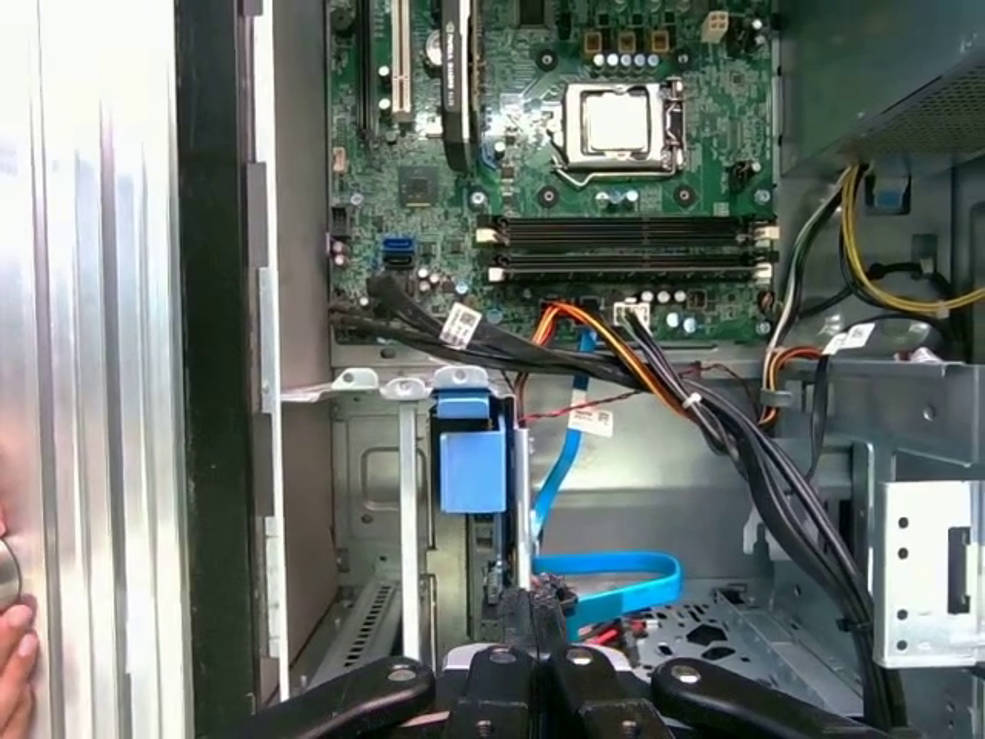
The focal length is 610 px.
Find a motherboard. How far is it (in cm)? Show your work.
Pixel: (534, 153)
Edges: (330, 171), (771, 171)
Apparent span = 771 - 330 = 441 px
Real span ≈ 24.3 cm
Distance from the camera = focal length * real span / apparent span = 610 * 24.3 / 441 = 33.6 cm
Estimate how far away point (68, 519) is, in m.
0.359
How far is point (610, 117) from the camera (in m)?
0.329
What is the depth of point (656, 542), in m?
0.359
